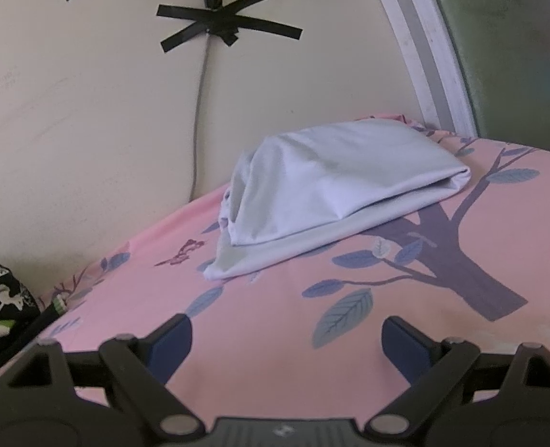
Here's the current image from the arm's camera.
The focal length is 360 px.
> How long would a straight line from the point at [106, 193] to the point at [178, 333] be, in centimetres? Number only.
44.6
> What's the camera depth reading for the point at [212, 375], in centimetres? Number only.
19.5
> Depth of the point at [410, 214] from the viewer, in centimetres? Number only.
25.7
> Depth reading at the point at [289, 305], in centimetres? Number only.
22.5
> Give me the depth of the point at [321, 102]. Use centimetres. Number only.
51.4
